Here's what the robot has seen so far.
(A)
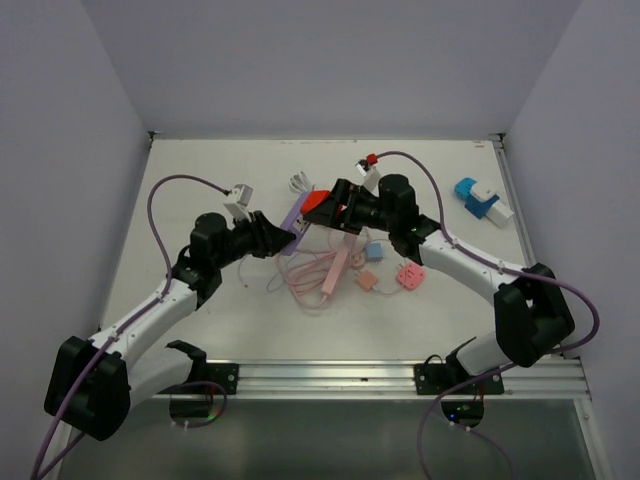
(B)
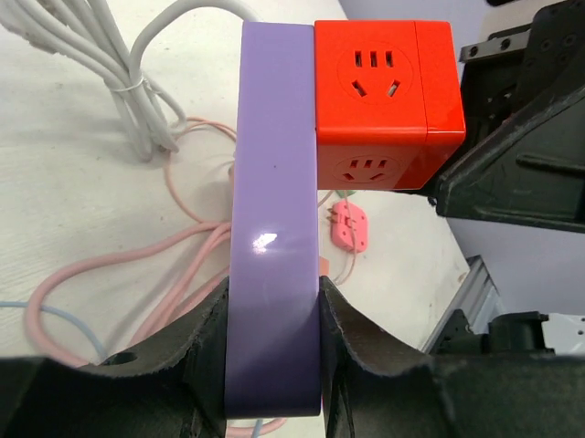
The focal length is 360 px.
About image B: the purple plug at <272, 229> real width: 2.9 centimetres
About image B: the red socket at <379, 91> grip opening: 5.6 centimetres
